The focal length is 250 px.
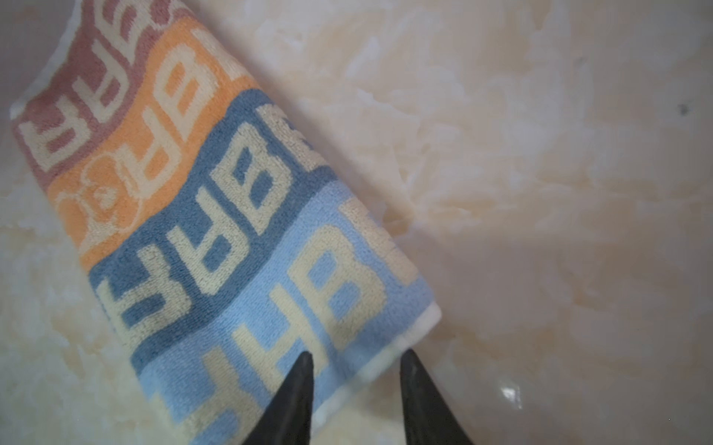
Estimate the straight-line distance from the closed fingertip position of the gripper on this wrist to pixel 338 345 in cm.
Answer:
1.0

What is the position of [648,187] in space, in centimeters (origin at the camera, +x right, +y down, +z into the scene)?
(11.1, -1.2, 9.4)

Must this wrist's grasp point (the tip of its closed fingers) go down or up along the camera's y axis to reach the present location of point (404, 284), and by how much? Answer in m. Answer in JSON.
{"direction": "up", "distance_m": 0.028}

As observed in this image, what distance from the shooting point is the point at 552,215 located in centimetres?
10.2

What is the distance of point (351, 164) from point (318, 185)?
0.03 m

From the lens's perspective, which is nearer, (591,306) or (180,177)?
(591,306)

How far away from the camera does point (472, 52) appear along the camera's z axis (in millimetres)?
114

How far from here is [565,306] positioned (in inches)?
3.91

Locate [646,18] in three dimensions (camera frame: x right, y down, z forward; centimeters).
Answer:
(11.4, -7.5, 9.7)

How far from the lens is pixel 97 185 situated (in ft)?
0.48

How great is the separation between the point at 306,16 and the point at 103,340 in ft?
0.76

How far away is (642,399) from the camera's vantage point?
9.1cm

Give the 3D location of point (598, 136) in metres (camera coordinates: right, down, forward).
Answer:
(0.097, -0.032, 0.099)

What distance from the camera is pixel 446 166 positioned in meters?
0.11

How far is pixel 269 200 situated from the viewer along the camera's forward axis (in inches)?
4.40

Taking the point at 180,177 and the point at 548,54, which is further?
the point at 180,177

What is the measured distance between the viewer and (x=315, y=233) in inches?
4.15

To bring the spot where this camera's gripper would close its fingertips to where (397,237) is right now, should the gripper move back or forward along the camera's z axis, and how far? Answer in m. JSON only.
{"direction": "forward", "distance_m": 0.024}

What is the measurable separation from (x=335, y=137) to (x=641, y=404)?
0.16m

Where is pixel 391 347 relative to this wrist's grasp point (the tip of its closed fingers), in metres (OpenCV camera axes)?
(0.015, -0.006, 0.001)

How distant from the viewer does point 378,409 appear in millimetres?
116

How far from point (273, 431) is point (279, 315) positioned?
0.06 m

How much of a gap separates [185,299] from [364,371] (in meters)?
0.09

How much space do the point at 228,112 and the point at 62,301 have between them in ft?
0.63
